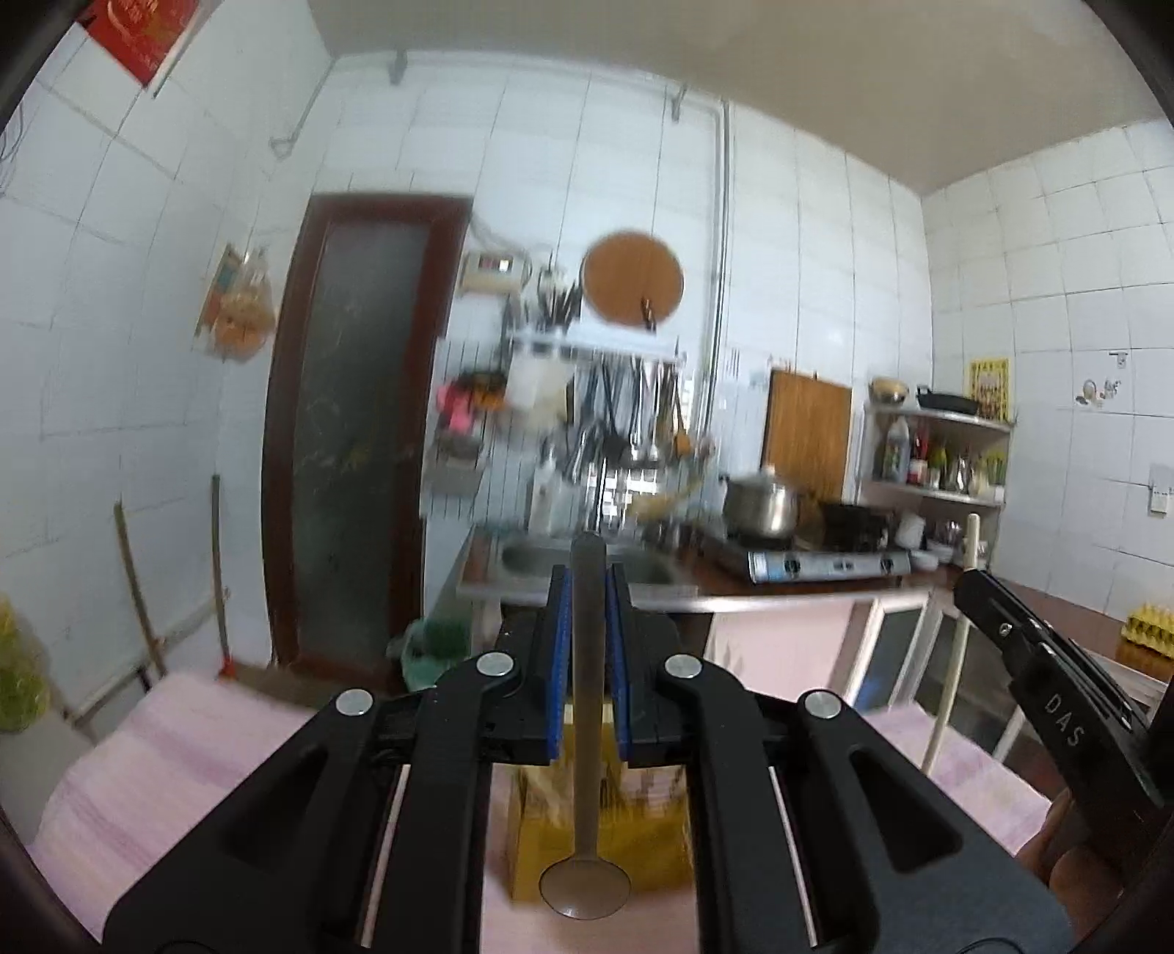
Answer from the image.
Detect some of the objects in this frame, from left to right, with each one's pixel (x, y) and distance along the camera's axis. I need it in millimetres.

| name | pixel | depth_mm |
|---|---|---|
| brown framed door | [366, 304] | 1376 |
| metal sink | [528, 558] | 1199 |
| round wooden cutting board | [625, 276] | 1483 |
| yellow box | [649, 840] | 228 |
| silver cooking pot | [757, 504] | 1240 |
| gas stove | [793, 560] | 1157 |
| wooden cutting board | [807, 435] | 1663 |

